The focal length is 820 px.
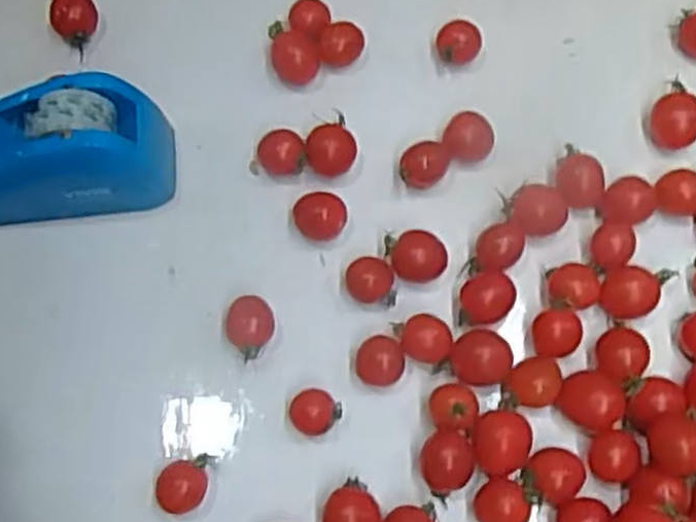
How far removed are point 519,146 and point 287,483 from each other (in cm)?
23.9

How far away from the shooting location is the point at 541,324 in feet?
1.463

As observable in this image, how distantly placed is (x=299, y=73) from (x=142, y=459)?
0.249 metres

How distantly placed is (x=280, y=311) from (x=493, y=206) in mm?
139

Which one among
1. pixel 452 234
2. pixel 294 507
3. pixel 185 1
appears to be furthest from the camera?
pixel 185 1

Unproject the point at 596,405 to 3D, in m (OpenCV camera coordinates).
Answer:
(0.128, 0.074, 0.424)

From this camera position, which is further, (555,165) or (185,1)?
(185,1)

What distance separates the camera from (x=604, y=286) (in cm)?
45.3

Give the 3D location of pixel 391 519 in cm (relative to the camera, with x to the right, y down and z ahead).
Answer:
(2.2, 13.1, 41.6)

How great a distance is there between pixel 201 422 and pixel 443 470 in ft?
0.444

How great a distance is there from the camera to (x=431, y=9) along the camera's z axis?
21.12 inches

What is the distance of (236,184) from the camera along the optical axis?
0.503 metres

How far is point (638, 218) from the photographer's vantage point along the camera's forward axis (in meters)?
0.468

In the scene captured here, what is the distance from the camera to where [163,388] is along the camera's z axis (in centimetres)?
45.9

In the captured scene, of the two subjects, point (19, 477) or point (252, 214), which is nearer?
point (19, 477)

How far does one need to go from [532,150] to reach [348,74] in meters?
0.126

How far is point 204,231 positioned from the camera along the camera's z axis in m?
0.495

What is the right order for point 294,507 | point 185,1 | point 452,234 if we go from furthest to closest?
point 185,1
point 452,234
point 294,507

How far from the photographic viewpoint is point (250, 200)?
0.499m

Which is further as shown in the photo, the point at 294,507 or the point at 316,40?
the point at 316,40

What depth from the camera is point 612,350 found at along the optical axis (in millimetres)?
440

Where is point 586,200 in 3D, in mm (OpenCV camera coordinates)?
(138, -35, 475)

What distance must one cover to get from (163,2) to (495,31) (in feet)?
0.731
